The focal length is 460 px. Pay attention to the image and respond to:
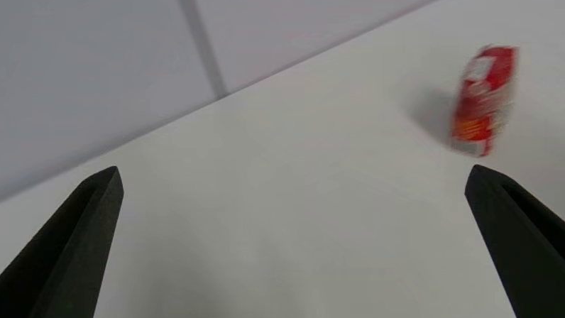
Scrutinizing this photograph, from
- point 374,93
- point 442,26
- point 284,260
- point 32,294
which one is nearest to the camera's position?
point 32,294

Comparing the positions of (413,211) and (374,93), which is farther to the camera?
(374,93)

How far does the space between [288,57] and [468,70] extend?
23.6 centimetres

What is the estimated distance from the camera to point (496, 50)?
0.385m

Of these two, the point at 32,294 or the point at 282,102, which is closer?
the point at 32,294

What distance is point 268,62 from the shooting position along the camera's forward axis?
558mm

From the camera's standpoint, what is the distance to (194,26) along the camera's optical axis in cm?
48.8

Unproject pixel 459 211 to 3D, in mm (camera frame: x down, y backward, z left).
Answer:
(45, -392, -150)

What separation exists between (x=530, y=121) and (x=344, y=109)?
0.584 ft

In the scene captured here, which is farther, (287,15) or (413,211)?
(287,15)

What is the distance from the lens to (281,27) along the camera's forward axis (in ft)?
1.755

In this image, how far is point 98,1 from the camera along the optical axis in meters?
0.430

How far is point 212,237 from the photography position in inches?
16.63

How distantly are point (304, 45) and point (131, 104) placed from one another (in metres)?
0.216

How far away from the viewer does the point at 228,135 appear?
50.8 centimetres

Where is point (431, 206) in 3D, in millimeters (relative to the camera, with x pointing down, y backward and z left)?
(42, -401, -130)

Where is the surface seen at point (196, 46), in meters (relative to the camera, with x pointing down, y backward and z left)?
(-0.120, -0.503, 0.093)

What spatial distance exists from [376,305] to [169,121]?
33.0 cm

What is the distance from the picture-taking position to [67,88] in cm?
46.9

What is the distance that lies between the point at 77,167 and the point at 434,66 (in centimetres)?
41.9

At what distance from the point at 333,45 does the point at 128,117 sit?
26.4 cm

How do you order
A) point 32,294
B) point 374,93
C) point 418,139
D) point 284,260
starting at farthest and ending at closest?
1. point 374,93
2. point 418,139
3. point 284,260
4. point 32,294

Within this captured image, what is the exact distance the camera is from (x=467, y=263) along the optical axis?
1.181 feet
